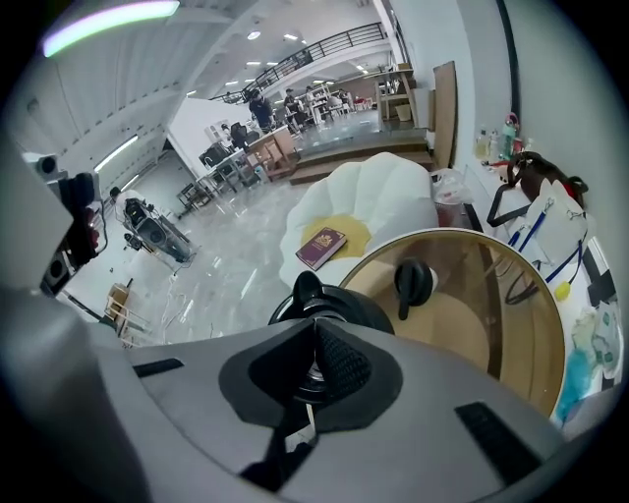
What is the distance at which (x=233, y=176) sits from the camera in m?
3.252

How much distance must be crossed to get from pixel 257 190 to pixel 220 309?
230.0 centimetres

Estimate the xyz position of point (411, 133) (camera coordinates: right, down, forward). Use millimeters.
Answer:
(1218, -1465, 1427)

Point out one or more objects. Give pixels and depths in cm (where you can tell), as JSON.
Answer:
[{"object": "black teapot", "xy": [369, 307]}, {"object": "tea bag", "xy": [308, 415]}, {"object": "teapot lid", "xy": [413, 280], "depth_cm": 23.1}]

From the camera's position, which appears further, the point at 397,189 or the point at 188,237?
the point at 188,237

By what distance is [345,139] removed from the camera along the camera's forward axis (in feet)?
6.269

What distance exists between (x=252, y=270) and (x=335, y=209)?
86.7cm

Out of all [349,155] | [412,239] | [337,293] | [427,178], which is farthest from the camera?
[349,155]

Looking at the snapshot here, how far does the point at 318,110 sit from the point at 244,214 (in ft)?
12.095

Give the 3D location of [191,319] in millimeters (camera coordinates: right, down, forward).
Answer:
(-1234, 715, 1135)

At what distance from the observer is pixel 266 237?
1.467 meters

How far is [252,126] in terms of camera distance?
2933 mm

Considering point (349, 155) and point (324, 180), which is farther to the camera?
point (349, 155)

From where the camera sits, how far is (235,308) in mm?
1031

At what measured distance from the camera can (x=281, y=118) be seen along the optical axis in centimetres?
295.2

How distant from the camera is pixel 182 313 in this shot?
1.230 m

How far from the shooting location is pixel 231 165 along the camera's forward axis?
283.7 centimetres

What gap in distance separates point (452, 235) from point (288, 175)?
2.544 meters
